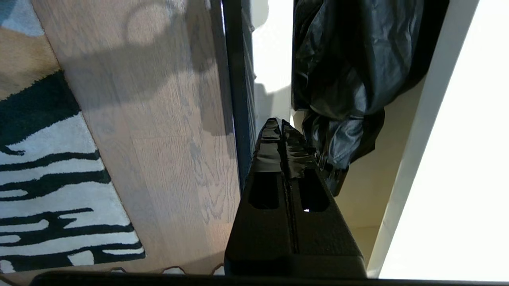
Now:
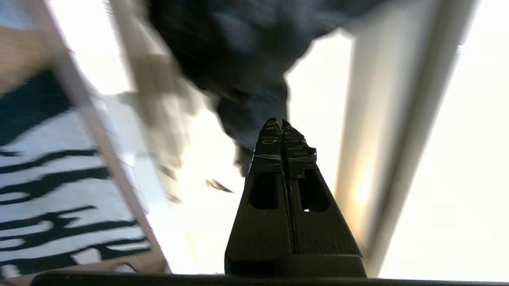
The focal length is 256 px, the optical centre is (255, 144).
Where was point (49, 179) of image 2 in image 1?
[51, 179]
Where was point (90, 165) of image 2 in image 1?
[90, 168]
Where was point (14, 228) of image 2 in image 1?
[14, 224]
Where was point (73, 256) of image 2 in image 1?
[69, 256]
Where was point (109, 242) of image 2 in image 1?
[104, 245]
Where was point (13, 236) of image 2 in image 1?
[12, 232]
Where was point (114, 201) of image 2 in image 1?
[111, 205]
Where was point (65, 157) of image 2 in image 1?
[67, 159]
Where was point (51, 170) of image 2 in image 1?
[53, 171]
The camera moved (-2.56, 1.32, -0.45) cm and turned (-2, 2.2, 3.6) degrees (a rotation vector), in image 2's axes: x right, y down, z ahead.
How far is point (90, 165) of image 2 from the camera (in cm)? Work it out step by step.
Match in image 1: (90, 168)
Lens distortion: small
Corrected for the turn = (90, 168) rotated by (2, -2.2, -3.6) degrees = (78, 170)
Parallax in x = 78 - 90 = -12 px
Pixels from centre = 78 - 255 = -177 px
Depth = (focal length * move right - pixels from centre * move ahead) / parallax = (256 * (-2.56) - (-177) * (-0.45)) / (-12) = (-655.36 - 79.65) / (-12) = -735.01 / (-12) = 61.3 cm
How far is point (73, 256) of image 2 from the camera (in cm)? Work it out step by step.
Match in image 1: (69, 256)
Lens distortion: small
Corrected for the turn = (69, 256) rotated by (2, -2.2, -3.6) degrees = (64, 260)
Parallax in x = 64 - 73 = -9 px, too small to triangulate
Depth by eye: about 76.8 cm
